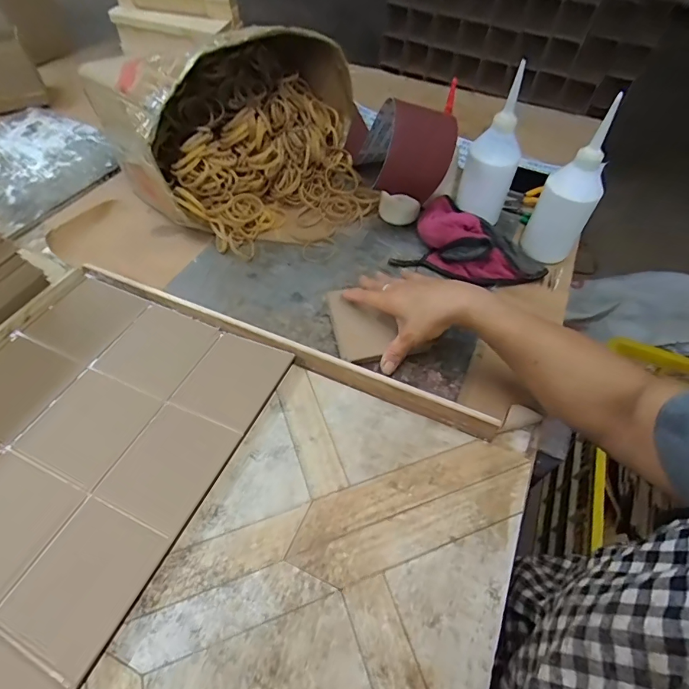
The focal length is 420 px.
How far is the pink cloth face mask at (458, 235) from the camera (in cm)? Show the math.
Opposite edges: (424, 207), (538, 281)
True size ~ 18.6 cm
Size in pixels = sqrt((538 - 424)**2 + (281 - 207)**2) = 136 px
Depth = focal length * true size / size in pixels = 420 * 18.6 / 136 = 57.4 cm
